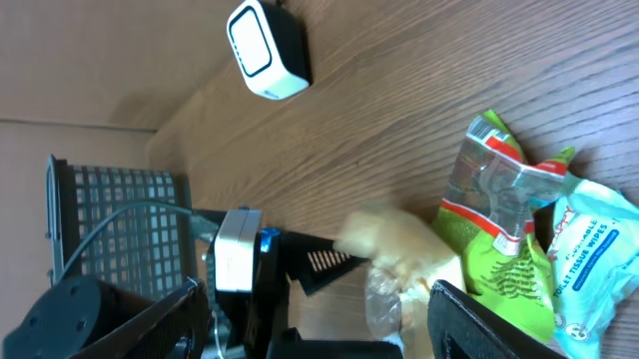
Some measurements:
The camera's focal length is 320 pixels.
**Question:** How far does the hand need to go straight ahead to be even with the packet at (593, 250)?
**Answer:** 4.3 inches

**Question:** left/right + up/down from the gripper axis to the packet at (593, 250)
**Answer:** right 7.4 inches, down 2.6 inches

